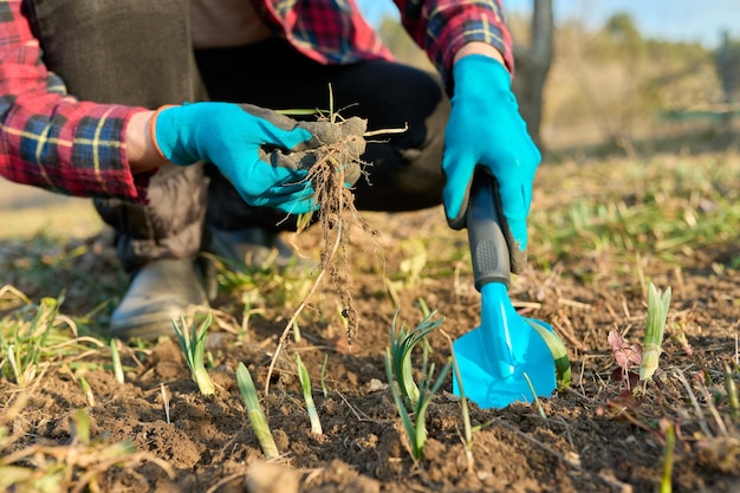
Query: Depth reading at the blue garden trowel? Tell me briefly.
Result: 104.1 cm from the camera.
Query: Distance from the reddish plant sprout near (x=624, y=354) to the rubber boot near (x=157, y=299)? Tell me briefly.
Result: ~60.3 cm
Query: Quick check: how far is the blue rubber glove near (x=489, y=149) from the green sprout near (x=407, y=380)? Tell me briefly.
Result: Approximately 27.8 cm.
